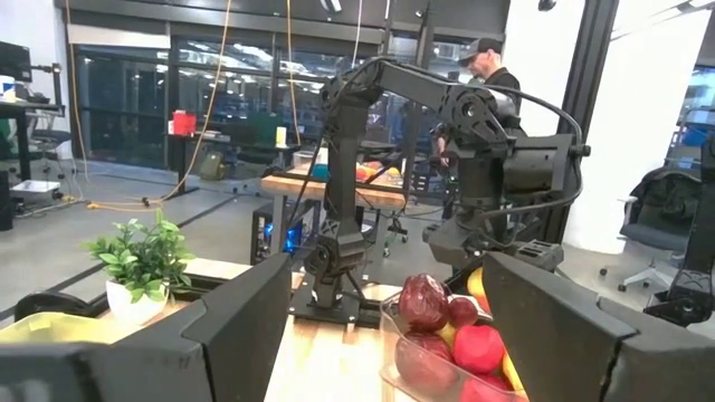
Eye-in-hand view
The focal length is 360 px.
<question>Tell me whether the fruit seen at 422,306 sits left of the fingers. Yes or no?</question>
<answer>No</answer>
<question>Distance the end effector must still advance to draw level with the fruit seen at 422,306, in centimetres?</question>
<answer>I'd say 34.5 cm.</answer>
